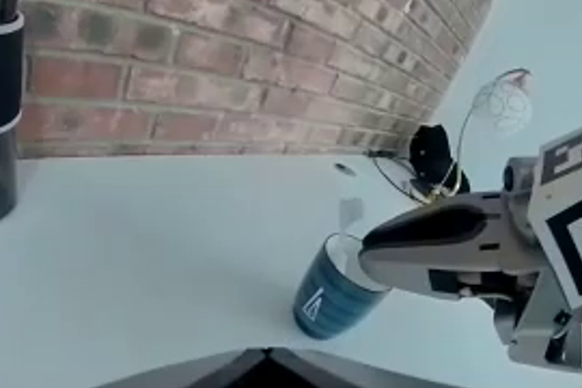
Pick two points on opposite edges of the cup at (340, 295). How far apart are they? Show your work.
Actual span: about 7.2 cm
Edge pixels: (310, 265), (364, 318)
Span in pixels = sqrt((364 - 310)^2 + (318 - 265)^2) = 76 px
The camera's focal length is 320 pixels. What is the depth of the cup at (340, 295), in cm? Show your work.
Distance = focal length * actual span / span in pixels = 320 * 7.2 / 76 = 30.3 cm
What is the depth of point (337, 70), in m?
0.635
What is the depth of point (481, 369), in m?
0.376
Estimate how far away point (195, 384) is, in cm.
7.4
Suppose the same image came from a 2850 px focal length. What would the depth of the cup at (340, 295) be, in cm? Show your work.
Distance = focal length * actual span / span in pixels = 2850 * 7.2 / 76 = 270.0 cm
